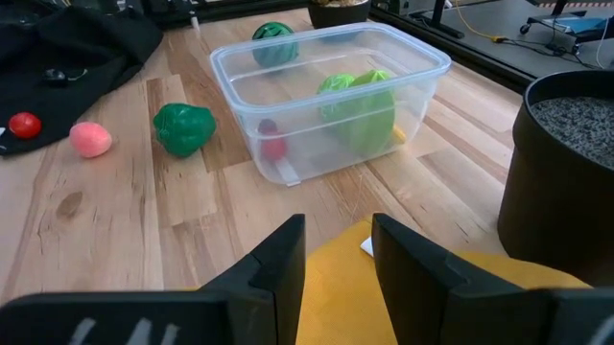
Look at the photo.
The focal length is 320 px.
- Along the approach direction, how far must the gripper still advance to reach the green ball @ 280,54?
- Roughly 8.7 inches.
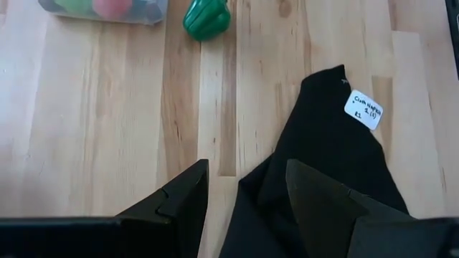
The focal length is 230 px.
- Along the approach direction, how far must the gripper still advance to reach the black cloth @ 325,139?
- Roughly 6.2 inches.
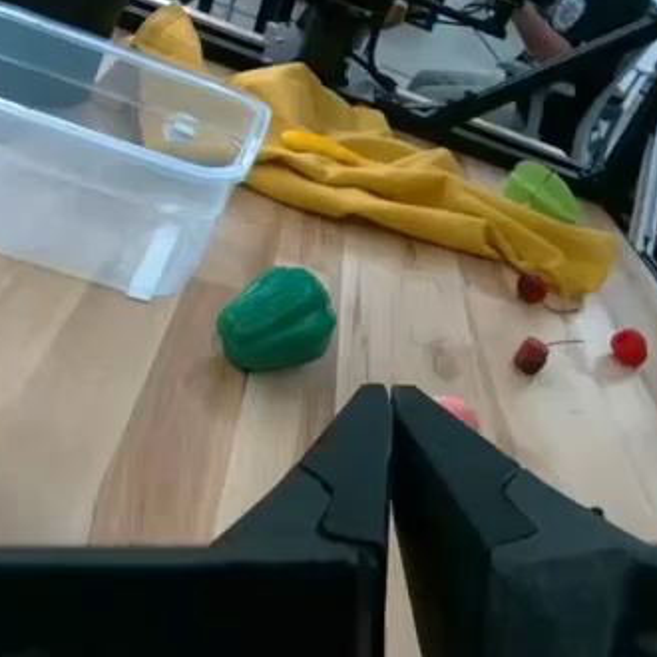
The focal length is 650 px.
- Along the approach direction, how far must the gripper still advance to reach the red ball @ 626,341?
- Roughly 13.3 inches.
